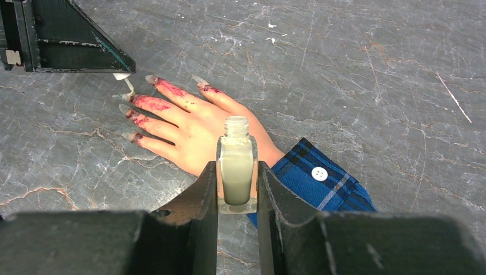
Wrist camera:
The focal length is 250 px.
Question: With focus locked on the small white cap at (x=120, y=77), does the bottle at (x=236, y=152) sit behind the focus or in front of the focus?
(1) behind the focus (2) in front of the focus
Answer: 2

Question: Going to the small white cap at (x=120, y=77) after the bottle at (x=236, y=152), would the gripper head left or right?
(1) right (2) left
Answer: 2

Question: If a cursor that belongs on the bottle at (x=236, y=152) sat on the small white cap at (x=120, y=77) instead, which way would it be off, right or left?
(1) left (2) right
Answer: 1

